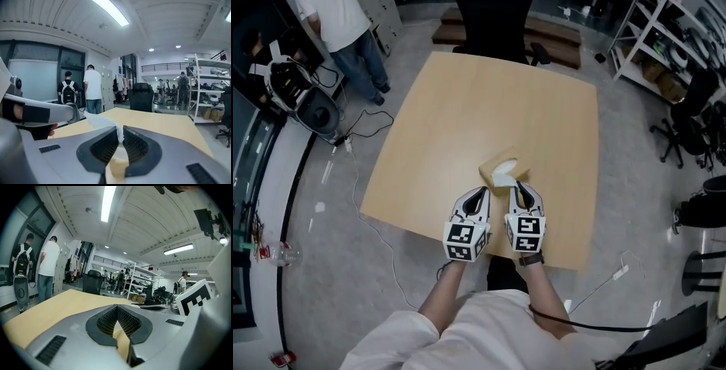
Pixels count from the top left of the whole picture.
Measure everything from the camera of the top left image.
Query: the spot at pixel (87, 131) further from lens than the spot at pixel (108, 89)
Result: no
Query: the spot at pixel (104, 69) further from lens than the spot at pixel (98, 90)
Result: yes
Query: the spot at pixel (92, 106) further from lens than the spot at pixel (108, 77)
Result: no
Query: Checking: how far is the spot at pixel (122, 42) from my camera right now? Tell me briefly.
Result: Somewhere near 2.22 m.
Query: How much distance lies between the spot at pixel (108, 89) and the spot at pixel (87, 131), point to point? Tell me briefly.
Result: approx 2.10 m
